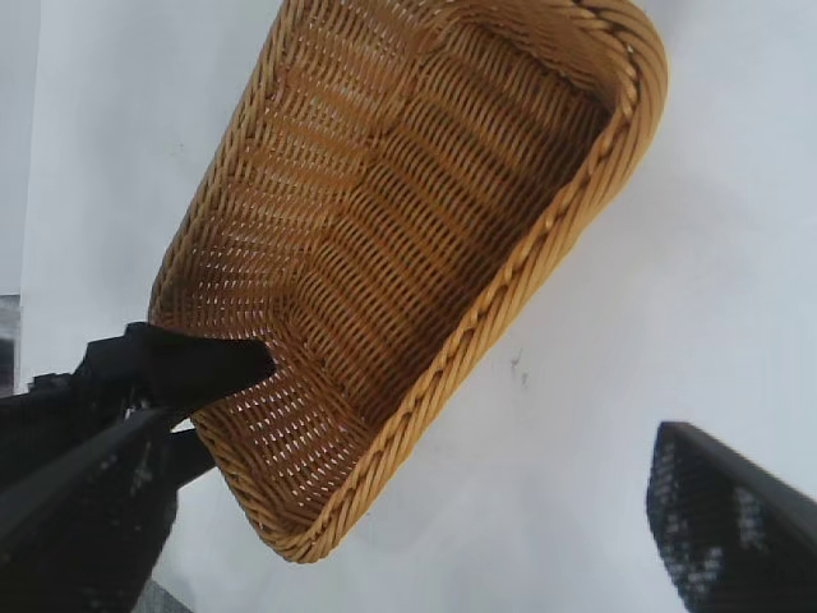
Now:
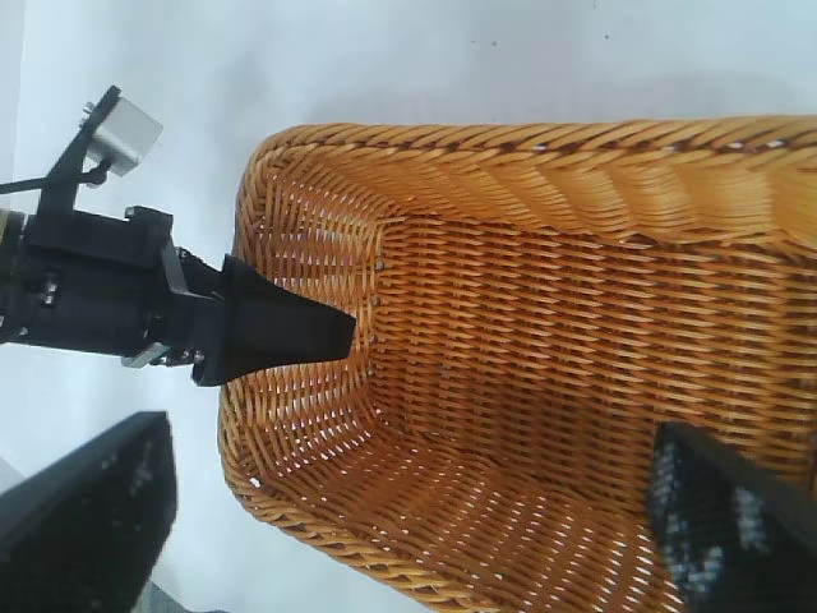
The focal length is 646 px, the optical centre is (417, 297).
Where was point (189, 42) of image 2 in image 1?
[201, 58]
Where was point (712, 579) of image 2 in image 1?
on the gripper
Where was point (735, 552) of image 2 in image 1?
on the gripper
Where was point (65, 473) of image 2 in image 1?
on the gripper
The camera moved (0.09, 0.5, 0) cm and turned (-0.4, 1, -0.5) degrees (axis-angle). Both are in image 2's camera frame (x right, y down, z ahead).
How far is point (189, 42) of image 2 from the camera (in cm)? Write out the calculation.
Match in image 1: (201, 58)
Lens distortion: small
With the camera's turn undone = (201, 58) rotated by (0.4, -1, 0.5) degrees = (190, 49)
Parallax in y = 49 - 42 = 7 px, too small to triangulate
Estimated depth ~ 46.9 cm
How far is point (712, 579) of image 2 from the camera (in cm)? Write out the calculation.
Match in image 1: it moves with the camera, so can't triangulate
Estimated depth ~ 10.0 cm
